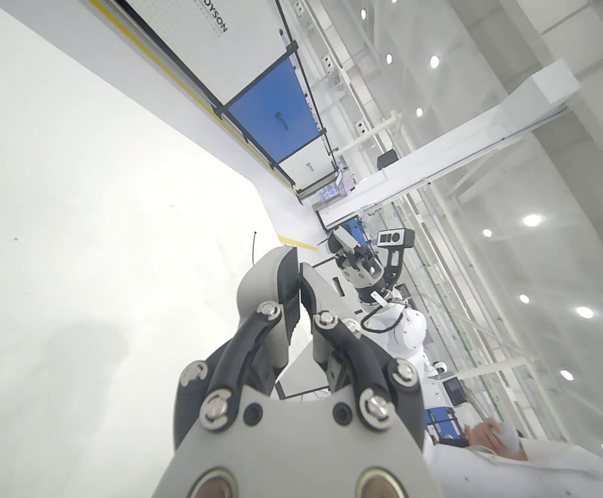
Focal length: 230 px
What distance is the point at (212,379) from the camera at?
6.8 centimetres or so.
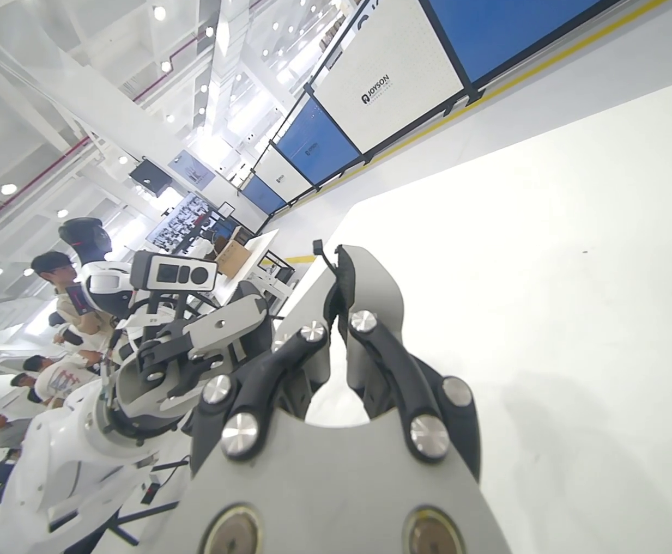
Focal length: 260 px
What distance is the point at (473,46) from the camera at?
167.6 centimetres or so.
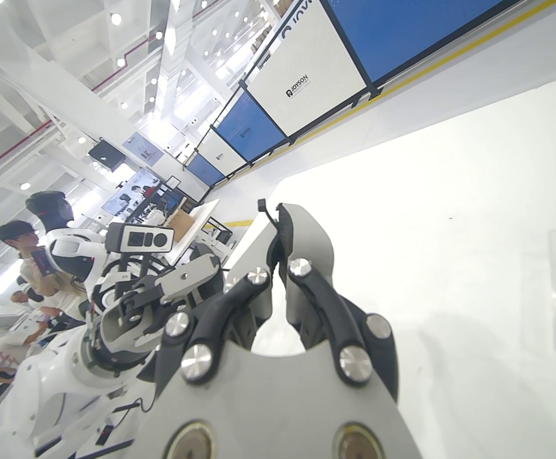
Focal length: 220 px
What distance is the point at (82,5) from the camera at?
345.5 centimetres or so.
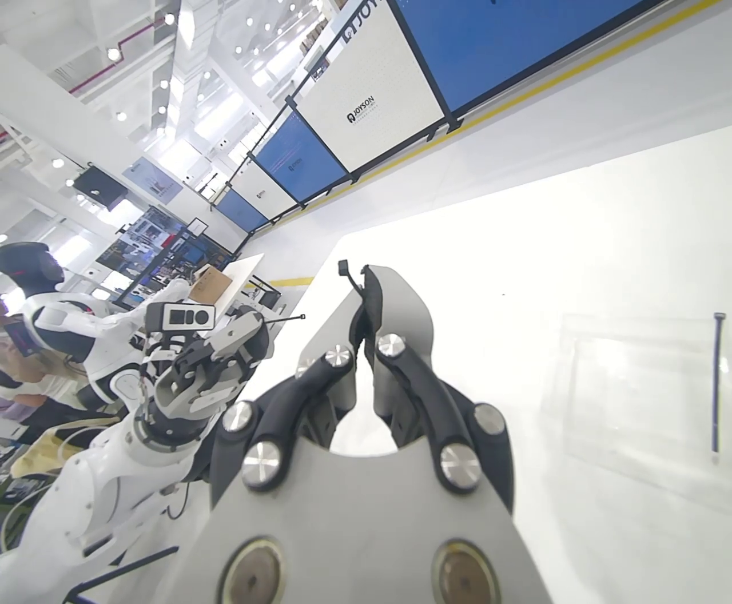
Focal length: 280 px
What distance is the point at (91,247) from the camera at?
424.2 centimetres or so.
